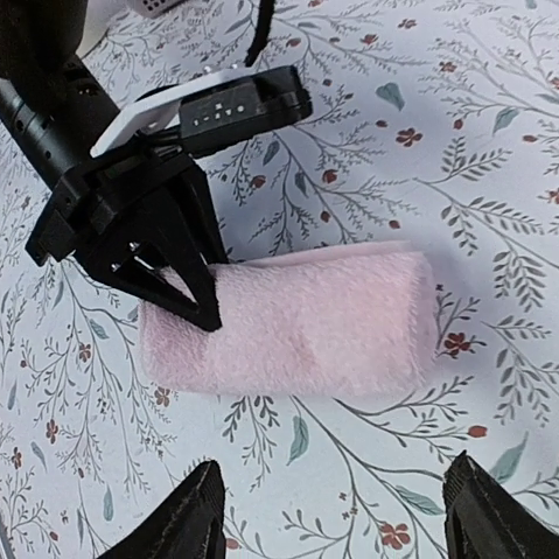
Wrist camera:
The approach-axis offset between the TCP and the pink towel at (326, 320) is 8.8 cm.
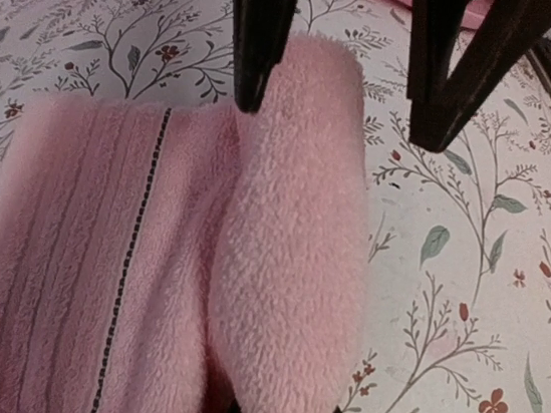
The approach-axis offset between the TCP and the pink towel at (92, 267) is 3.2 cm.
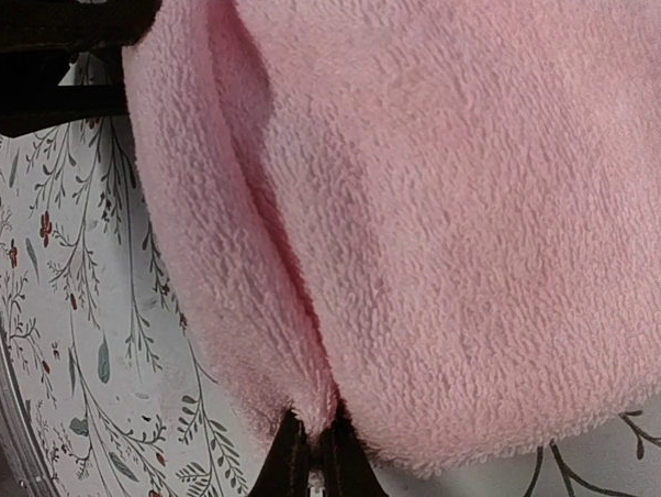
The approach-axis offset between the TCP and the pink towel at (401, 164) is 1.0 cm.
